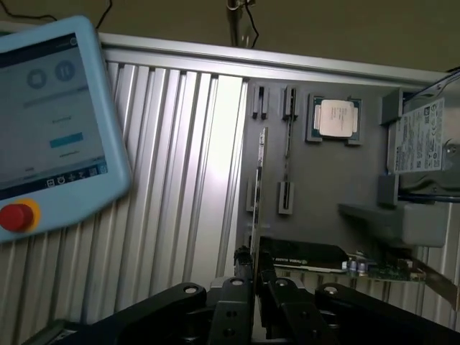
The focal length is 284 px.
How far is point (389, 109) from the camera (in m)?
0.312
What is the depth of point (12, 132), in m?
0.322
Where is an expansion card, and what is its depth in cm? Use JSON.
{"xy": [308, 256], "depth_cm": 26.0}
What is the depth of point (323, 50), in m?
1.215
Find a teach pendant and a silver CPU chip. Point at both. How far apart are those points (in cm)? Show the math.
Teach pendant: pixel (51, 122), depth: about 31.7 cm
Silver CPU chip: pixel (337, 118), depth: about 31.9 cm
Gap across the image: about 32.4 cm
Depth gap = 31.9 - 31.7 = 0.2 cm
Distance = sqrt(gap across the image^2 + depth gap^2) = sqrt(32.4^2 + 0.2^2) = 32.4 cm
